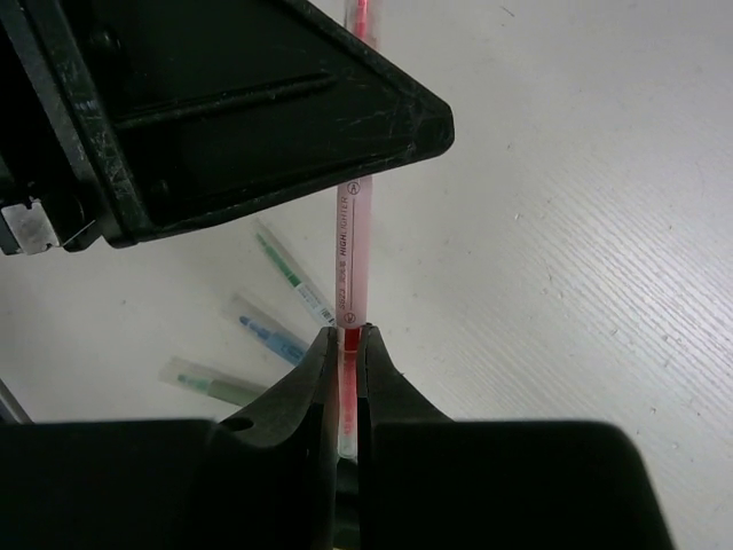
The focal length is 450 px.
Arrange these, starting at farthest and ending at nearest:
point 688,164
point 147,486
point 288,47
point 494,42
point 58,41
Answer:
point 494,42 > point 688,164 > point 288,47 > point 58,41 > point 147,486

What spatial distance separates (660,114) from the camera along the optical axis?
0.245 meters

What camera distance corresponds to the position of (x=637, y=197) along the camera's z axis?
0.807ft

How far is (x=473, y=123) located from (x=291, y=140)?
0.623 ft

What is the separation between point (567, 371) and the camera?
0.249 m

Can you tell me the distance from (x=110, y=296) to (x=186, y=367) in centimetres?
7.8

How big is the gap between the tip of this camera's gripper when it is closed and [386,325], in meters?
0.125

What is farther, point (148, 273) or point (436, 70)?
point (148, 273)

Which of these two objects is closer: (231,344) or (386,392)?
(386,392)

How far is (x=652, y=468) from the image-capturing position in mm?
238

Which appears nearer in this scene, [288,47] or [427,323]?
[288,47]

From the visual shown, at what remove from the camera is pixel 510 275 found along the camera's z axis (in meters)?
0.259

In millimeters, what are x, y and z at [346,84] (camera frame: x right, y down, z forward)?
(-5, -45, 105)

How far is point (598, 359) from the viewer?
246 mm

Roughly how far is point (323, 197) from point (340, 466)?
25.1 cm

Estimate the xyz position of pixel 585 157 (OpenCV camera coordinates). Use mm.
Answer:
(122, -68, 253)

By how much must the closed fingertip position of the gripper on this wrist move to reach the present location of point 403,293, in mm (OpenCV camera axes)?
(26, -10, 122)

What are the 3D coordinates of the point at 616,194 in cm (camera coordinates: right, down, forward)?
(13.7, -4.7, 24.8)

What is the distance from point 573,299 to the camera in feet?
0.822

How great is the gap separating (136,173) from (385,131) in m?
0.057

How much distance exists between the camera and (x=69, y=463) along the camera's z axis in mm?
32

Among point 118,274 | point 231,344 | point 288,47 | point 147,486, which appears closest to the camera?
point 147,486

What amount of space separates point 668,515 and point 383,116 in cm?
25.7

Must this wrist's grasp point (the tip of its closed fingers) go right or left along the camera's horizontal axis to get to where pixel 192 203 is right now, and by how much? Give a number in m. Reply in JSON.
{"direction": "left", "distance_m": 0.034}

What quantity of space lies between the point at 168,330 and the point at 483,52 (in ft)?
0.879

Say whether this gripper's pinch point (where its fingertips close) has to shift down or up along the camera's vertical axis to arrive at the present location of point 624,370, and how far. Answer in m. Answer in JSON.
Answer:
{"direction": "down", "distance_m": 0.031}

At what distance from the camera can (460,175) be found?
267 mm
